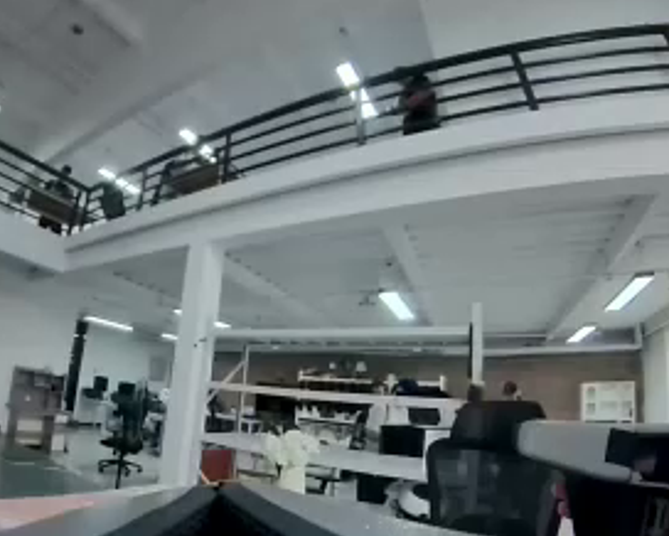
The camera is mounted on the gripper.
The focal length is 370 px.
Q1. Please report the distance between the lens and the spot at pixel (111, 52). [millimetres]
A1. ~4743 millimetres

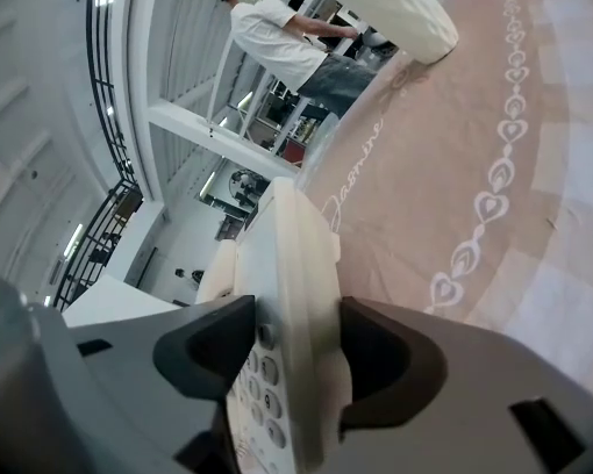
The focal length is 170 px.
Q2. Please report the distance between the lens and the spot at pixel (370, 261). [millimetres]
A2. ~134 millimetres

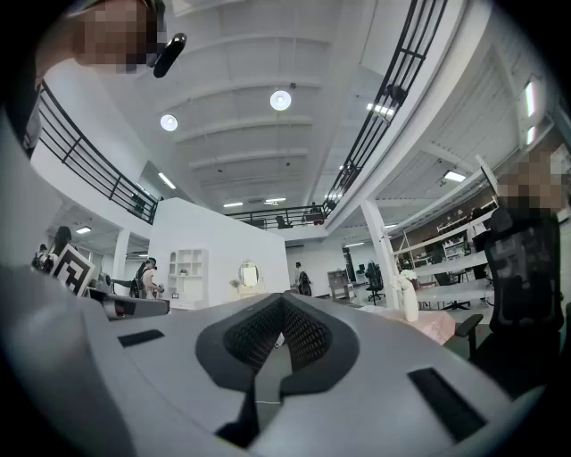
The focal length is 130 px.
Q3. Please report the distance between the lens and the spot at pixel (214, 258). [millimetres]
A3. ~2933 millimetres

